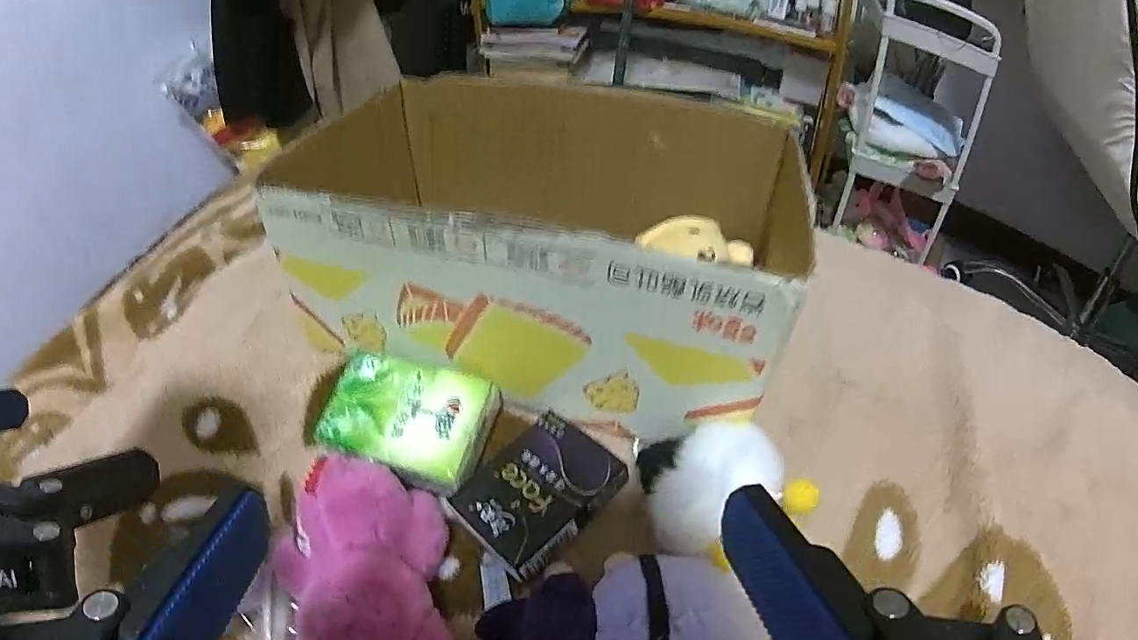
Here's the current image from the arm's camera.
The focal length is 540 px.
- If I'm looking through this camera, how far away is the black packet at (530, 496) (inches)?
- 8.3 in
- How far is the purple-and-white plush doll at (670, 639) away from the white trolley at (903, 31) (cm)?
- 78.4 cm
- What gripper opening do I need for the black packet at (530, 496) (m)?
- 0.064 m
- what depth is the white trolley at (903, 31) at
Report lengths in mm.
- 485 mm
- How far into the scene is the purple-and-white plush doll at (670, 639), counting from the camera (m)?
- 0.148 m
